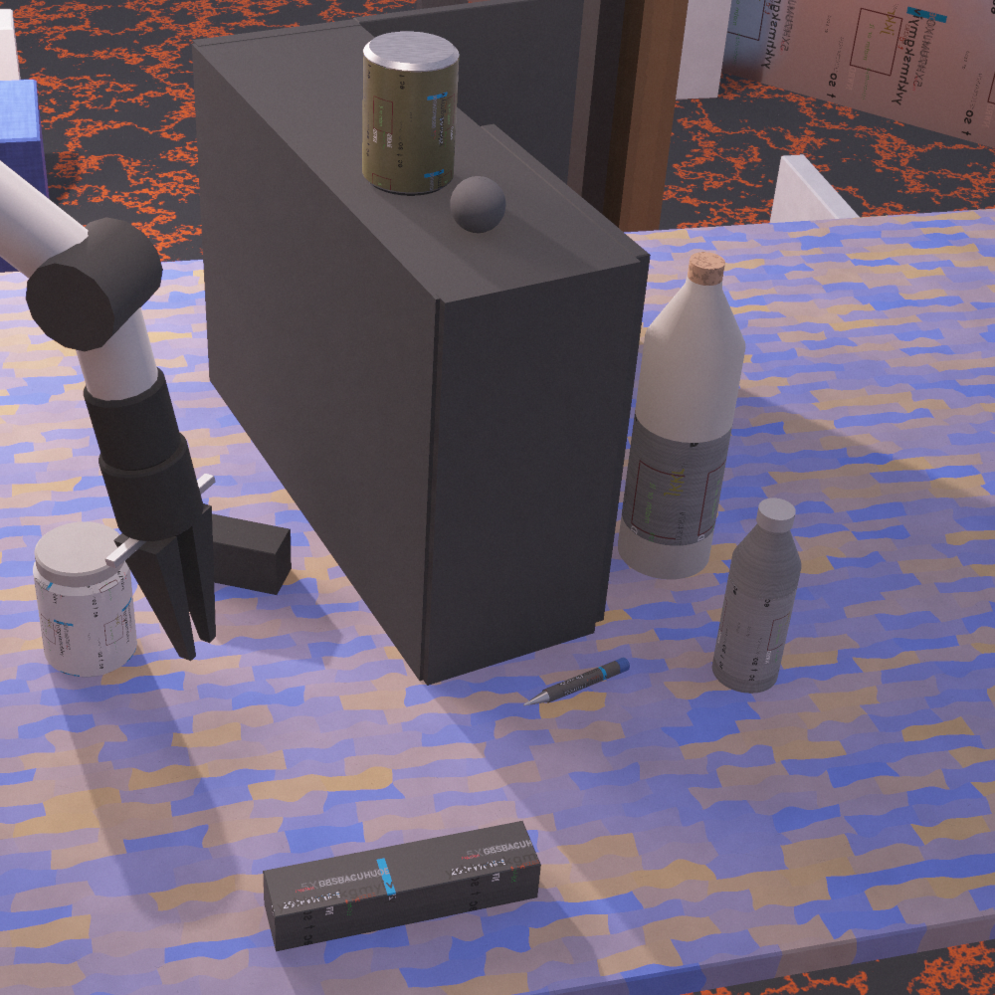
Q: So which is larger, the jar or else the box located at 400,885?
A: the box
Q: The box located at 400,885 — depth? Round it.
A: about 1.2 meters
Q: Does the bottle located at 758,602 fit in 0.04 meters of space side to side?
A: no
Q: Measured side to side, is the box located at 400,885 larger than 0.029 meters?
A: yes
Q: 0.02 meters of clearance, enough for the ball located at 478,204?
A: no
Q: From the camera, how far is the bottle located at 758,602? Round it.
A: about 1.4 meters
